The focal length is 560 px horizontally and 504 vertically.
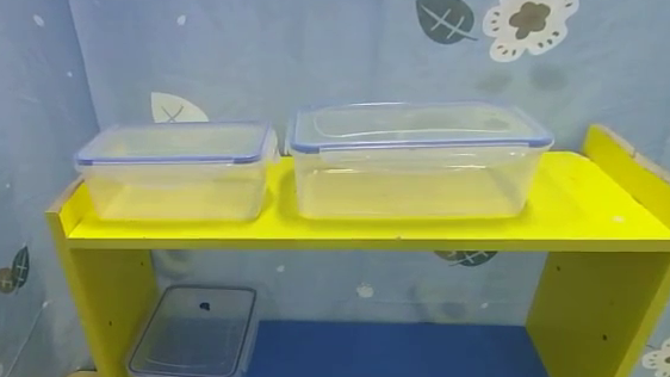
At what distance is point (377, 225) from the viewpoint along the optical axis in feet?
1.552

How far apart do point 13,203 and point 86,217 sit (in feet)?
0.812

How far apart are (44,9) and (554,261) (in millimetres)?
635

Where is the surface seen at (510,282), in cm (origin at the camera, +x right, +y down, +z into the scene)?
(22.0, 13.5, 74.5)

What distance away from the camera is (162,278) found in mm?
722

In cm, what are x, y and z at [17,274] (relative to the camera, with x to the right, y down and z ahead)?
(-40.9, 11.7, 65.7)

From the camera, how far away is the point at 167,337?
1.953 ft

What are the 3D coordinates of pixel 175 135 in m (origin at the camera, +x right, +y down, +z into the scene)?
(-0.180, -0.067, 0.628)

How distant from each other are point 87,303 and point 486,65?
1.547 ft

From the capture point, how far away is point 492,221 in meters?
0.477

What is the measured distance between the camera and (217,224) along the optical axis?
1.572ft

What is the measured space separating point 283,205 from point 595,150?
1.047ft

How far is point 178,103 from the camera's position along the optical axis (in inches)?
24.27

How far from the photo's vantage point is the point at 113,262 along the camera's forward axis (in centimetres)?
56.5

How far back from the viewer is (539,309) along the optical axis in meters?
0.711

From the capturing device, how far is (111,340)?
1.785ft
